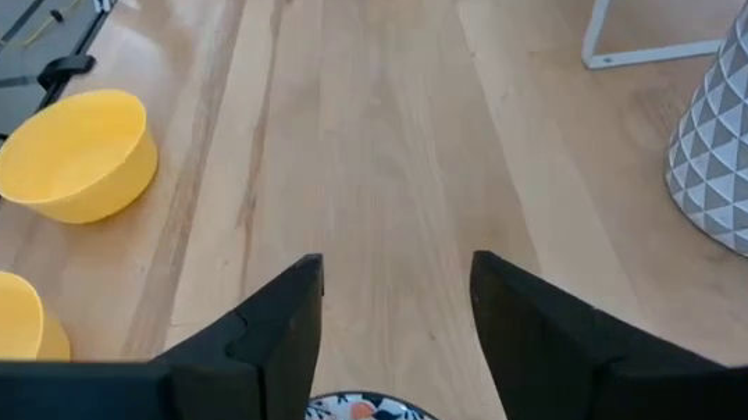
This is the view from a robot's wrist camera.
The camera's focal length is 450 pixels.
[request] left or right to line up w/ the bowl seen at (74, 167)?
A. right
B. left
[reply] B
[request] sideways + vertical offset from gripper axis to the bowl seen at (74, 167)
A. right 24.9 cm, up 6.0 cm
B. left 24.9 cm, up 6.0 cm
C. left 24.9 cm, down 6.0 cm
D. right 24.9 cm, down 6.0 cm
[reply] C
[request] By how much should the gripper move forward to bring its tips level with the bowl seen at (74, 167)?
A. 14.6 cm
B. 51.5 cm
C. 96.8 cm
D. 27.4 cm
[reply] D
